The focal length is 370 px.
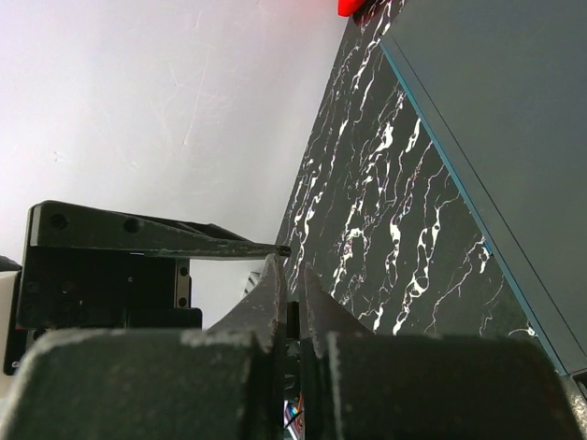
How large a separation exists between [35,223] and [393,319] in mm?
362

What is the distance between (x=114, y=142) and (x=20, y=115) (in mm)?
139

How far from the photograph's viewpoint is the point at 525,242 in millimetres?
265

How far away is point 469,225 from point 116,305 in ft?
1.044

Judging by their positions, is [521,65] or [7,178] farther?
[7,178]

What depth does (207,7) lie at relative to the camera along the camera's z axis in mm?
643

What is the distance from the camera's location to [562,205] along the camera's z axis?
249mm

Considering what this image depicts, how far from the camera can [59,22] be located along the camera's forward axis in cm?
57.1

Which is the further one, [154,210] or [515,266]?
[154,210]

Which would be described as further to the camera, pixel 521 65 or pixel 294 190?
pixel 294 190

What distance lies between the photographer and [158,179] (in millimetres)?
691

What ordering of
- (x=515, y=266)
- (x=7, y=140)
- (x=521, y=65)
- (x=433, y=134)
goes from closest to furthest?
(x=515, y=266) < (x=521, y=65) < (x=433, y=134) < (x=7, y=140)

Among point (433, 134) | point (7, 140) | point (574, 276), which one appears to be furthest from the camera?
point (7, 140)

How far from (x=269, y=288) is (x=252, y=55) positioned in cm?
67.7

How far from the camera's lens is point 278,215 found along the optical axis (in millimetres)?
768

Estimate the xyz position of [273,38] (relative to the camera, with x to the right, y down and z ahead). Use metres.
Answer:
(-0.039, -0.347, 0.700)

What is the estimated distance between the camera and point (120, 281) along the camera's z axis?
20.5 centimetres

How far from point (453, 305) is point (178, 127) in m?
0.553

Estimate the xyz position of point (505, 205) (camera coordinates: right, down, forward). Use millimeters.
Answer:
(168, -11, 286)

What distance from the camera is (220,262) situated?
786 millimetres

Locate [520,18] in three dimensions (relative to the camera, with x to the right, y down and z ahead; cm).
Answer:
(19.6, -17.5, 31.2)

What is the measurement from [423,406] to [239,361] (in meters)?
0.021

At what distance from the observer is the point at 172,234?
18.9cm
